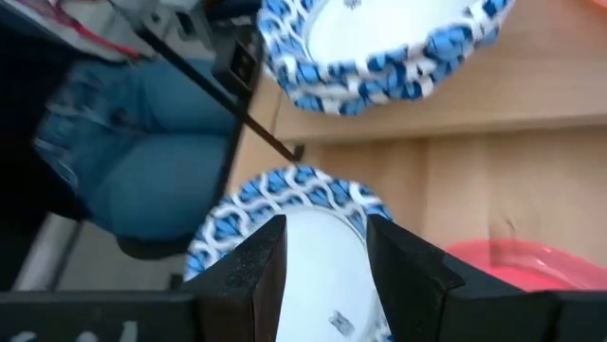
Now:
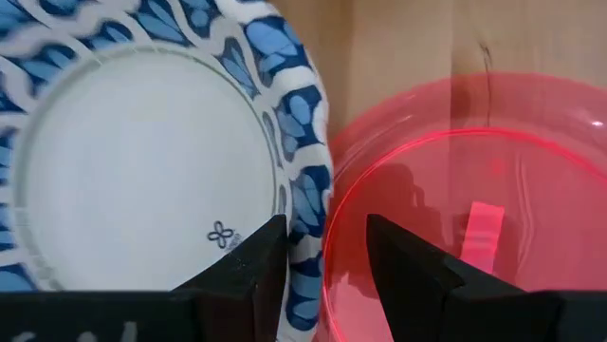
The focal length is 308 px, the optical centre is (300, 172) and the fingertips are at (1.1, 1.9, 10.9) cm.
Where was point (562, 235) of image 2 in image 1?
out of view
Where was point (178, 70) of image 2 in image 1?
[327, 219]
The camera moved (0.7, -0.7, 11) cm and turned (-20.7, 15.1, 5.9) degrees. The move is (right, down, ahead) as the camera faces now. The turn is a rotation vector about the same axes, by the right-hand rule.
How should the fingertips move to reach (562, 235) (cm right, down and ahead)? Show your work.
In image 1: out of view, so can't triangulate
Depth: about 11.8 cm
Right of the camera: about 10.2 cm
Down from the camera: about 2.4 cm
Offset = (right, down, depth) - fingertips = (10.2, 2.4, 11.8) - (1.1, 1.9, 10.9) = (9.1, 0.5, 0.9) cm
Is that point where the fingertips would close? no
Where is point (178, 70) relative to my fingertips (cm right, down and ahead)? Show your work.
In image 1: (327, 219)
Lens distortion: small
Corrected for the turn = (327, 219) rotated by (20.7, -15.1, -5.9) degrees = (243, 107)
Parallax in x = 243 - 178 = 65 px
Pixels from centre = 243 - 300 = -57 px
Depth = (focal length * move right - pixels from centre * move ahead) / parallax = (308 * 0.7 - (-57) * 11) / 65 = (215.6 - (-627)) / 65 = 842.6 / 65 = 13.0 cm
Right of the camera = (x - centre x) * depth / focal length = (178 - 300) * 13.0 / 308 = -5.1 cm
Down from the camera = (y - centre y) * depth / focal length = (70 - 172) * 13.0 / 308 = -4.3 cm
Offset = (right, down, depth) - fingertips = (-5.1, -4.3, 13.0) - (1.1, 1.9, 10.9) = (-6.2, -6.2, 2.1) cm
Is that point where the fingertips would close? no
